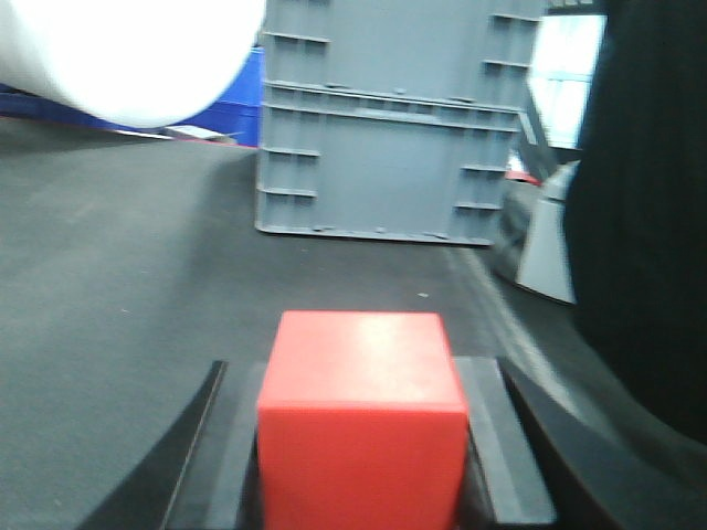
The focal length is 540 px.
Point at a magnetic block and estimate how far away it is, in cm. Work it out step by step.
Position in the image: (362, 413)
Opposite edges: (257, 420), (467, 420)
Size in the image = 467 − 257 = 210 px
Actual size ≈ 3.4 cm
Depth = focal length × actual size / size in the image = 540 × 3.4 / 210 = 8.7 cm
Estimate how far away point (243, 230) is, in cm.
87.9
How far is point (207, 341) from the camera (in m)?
0.567
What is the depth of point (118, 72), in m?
1.176
